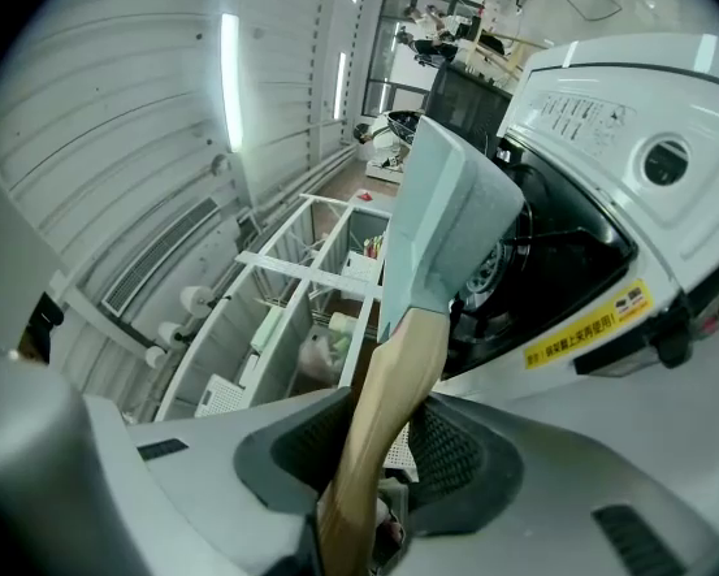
| farther from viewpoint point (250,316) vs point (243,152) | Point (243,152) |
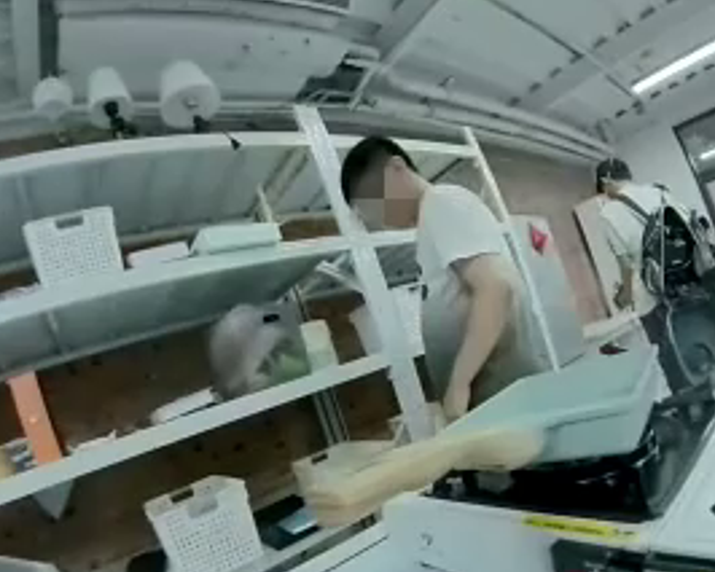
| farther from viewpoint point (167,41) vs point (259,388) | Point (167,41) |
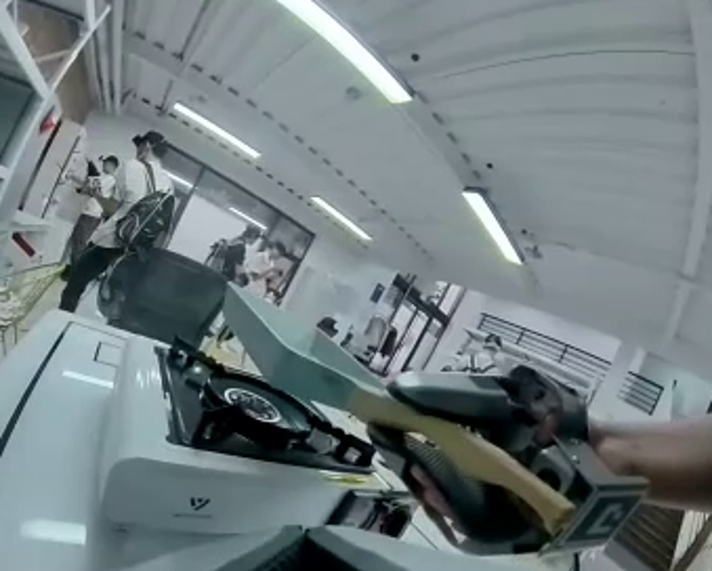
| farther from viewpoint point (496,252) vs the white bench @ (34,475) | Point (496,252) |
